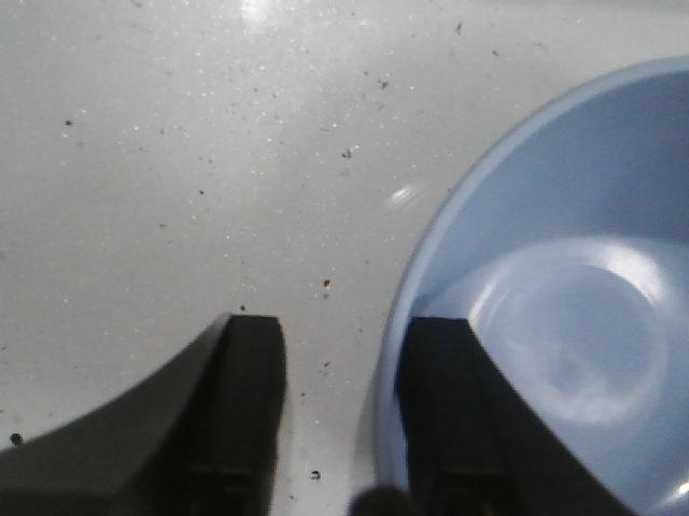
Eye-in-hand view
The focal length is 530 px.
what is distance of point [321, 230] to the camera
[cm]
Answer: 14.9 centimeters.
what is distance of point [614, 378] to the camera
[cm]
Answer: 15.2 centimeters.
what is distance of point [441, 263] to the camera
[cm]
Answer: 13.6 centimeters.
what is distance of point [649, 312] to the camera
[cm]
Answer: 15.3 centimeters.
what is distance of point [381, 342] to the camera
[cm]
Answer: 14.9 centimeters.
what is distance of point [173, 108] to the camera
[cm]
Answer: 14.7 centimeters.
